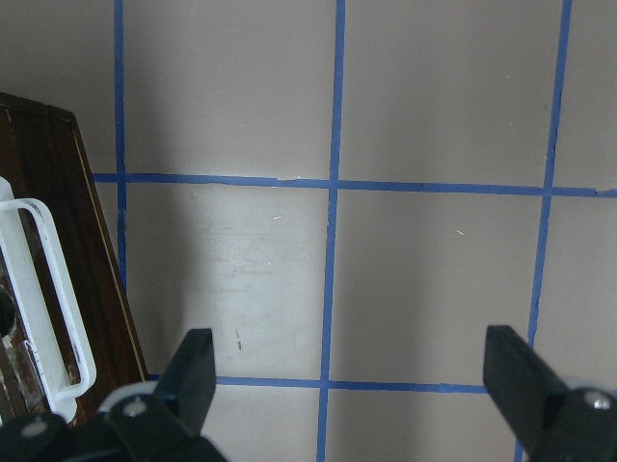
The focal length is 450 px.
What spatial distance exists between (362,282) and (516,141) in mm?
230

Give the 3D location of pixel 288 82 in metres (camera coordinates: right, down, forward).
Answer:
(-0.030, -0.159, 0.486)

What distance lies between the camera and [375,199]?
0.502m

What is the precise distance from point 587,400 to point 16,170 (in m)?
0.430

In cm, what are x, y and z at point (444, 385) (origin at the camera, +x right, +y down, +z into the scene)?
(15.1, 18.4, 53.1)

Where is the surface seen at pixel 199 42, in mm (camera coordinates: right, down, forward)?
(-125, -199, 481)

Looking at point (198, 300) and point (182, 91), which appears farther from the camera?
point (198, 300)

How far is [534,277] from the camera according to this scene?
1.680ft

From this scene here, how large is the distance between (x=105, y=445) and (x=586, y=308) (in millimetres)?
553

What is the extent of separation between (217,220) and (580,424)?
44.9 centimetres

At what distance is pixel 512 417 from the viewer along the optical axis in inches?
4.94

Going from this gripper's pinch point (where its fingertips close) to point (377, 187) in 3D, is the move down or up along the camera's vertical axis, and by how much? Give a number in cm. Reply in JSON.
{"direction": "up", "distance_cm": 8.5}

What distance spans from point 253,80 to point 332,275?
23.2 cm

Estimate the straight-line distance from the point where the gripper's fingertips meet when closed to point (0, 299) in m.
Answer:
0.306

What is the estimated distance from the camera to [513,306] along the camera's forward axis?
0.517 metres

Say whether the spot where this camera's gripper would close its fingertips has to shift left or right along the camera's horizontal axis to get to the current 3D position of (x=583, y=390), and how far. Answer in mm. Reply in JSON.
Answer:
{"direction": "right", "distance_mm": 51}

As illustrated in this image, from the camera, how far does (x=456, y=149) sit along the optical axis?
49.4 centimetres

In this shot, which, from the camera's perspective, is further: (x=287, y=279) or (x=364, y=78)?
(x=287, y=279)

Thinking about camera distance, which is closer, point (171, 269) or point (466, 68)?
point (466, 68)

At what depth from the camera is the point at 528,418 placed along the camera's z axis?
11.6cm

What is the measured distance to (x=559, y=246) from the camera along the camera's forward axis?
0.507 meters

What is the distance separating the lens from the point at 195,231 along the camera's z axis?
1.671 feet

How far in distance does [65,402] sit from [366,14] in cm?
46.0

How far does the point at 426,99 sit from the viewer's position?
1.597ft

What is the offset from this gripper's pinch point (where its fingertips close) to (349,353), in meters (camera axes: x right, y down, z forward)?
(0.027, 0.107, 0.368)
